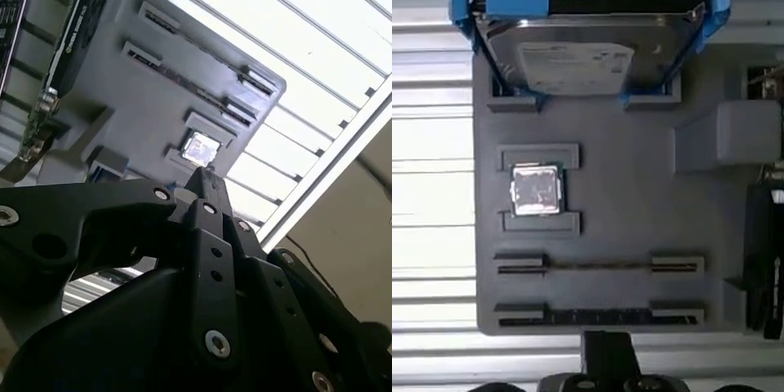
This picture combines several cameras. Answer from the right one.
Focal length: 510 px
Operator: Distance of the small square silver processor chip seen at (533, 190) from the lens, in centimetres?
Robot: Around 35.2 cm.
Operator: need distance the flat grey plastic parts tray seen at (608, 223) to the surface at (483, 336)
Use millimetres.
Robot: Around 125 mm.
